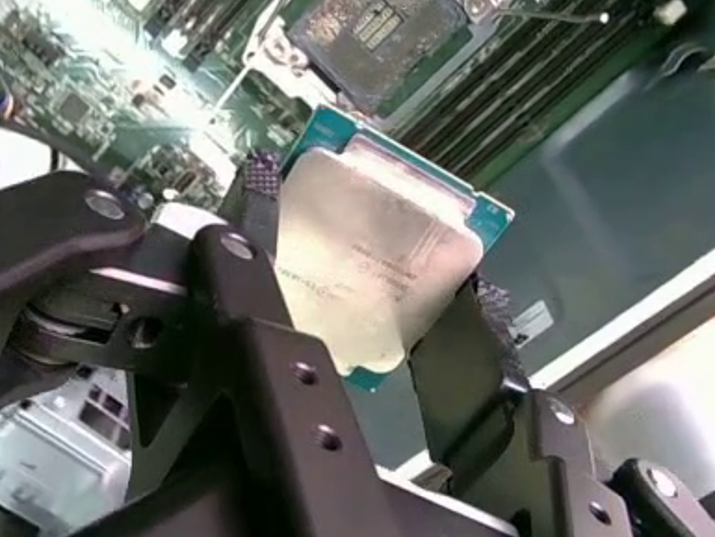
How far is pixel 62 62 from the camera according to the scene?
32.3 centimetres

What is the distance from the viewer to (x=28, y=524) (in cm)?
34.7

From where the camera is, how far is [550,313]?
0.857 feet

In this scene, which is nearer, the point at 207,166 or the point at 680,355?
the point at 207,166

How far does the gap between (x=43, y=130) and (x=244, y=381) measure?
0.297 meters

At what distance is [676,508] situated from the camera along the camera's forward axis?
10.9cm

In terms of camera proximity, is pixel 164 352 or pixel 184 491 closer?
pixel 184 491

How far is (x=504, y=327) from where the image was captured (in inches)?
5.74

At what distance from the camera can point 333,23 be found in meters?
0.316

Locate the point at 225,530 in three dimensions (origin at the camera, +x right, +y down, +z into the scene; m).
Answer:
(-0.013, 0.025, 0.069)

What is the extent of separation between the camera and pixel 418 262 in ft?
0.490

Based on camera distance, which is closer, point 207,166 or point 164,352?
point 164,352

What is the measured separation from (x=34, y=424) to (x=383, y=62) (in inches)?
8.77

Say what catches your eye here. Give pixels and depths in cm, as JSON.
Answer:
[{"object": "cpu", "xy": [374, 270], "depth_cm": 14.9}]

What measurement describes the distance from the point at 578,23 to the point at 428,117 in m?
0.072

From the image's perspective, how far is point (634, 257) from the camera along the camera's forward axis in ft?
0.812

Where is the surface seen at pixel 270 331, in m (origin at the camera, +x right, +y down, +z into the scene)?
(-0.011, 0.008, 0.089)

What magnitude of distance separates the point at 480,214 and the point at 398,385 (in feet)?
0.532
